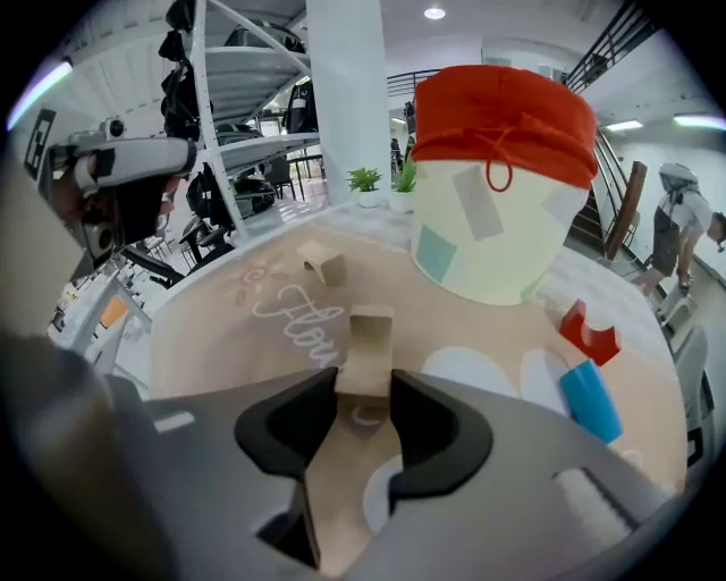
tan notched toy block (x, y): <370, 340>
